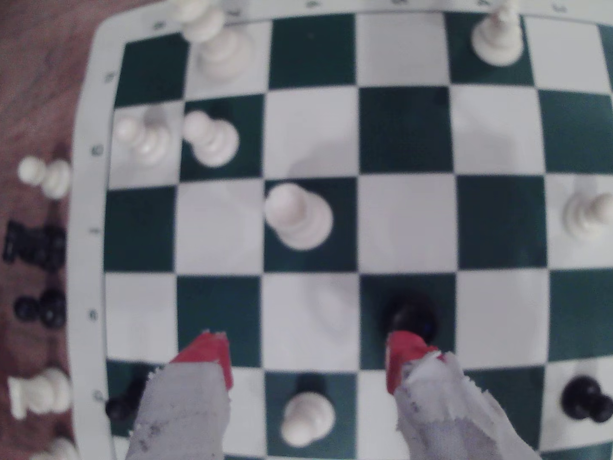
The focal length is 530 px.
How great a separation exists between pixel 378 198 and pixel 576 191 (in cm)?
8.2

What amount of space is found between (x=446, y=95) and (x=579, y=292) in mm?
96

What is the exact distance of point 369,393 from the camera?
19.2 cm

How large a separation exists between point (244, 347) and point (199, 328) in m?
0.02

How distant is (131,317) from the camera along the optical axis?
0.700ft

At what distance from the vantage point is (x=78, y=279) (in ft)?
0.72

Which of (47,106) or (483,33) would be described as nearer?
(483,33)

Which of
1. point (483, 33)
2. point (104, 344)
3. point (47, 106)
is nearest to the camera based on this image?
point (483, 33)

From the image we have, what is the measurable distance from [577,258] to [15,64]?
30.8 centimetres

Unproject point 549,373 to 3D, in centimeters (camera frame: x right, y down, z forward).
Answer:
(9.5, 5.7, 18.2)

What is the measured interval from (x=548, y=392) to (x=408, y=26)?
0.16 m

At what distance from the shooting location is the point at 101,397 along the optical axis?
21.1 cm

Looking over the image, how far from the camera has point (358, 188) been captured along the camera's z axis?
0.666ft

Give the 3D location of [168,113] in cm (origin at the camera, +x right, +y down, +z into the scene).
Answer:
(-6.2, -5.2, 22.1)

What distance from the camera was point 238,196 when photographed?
0.692 feet

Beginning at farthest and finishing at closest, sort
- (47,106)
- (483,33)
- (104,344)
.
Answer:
(47,106), (104,344), (483,33)

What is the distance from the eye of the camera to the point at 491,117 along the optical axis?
0.647 feet

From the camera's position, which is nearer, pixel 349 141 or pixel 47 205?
pixel 349 141

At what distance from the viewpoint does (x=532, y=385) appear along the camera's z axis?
0.598 feet

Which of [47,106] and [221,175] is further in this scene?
[47,106]

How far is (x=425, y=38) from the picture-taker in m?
0.20

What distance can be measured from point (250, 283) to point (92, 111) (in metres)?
0.12

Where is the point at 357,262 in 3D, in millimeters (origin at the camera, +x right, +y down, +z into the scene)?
(19, 12, 200)
